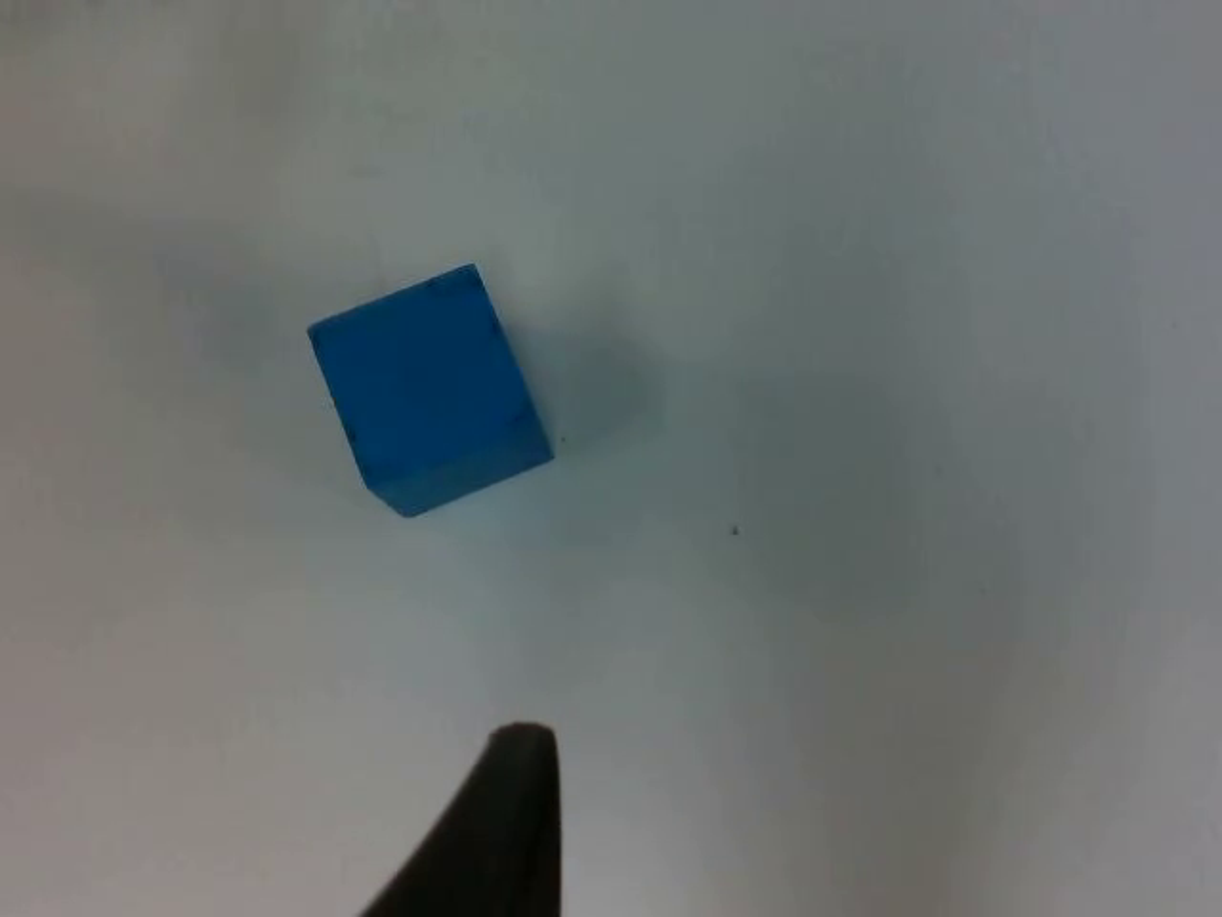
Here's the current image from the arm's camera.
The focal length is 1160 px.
How wide is the blue block at column 430, row 396, so I know how far to open the claw?
about 49 mm
